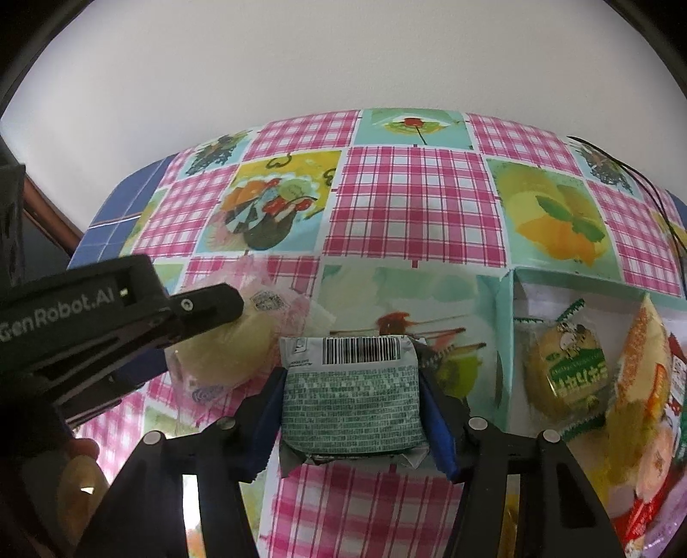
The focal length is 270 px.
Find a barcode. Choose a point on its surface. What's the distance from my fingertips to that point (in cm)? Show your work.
Where the fingertips would meet: at (350, 374), depth ~ 12.9 cm
Barcode: at (337, 349), depth ~ 10.4 cm
Forward = object depth - fingertip depth = 10.4 - 12.9 = -2.5 cm
Right of the fingertips ~ -0.5 cm
Down from the fingertips ~ -1.8 cm
Straight-line distance = sqrt(forward**2 + right**2 + down**2) = sqrt((-2.5)**2 + (-0.5)**2 + (-1.8)**2) = 3.1 cm
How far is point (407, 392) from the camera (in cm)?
9.4
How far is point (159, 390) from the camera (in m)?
0.151
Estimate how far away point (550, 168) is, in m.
0.170
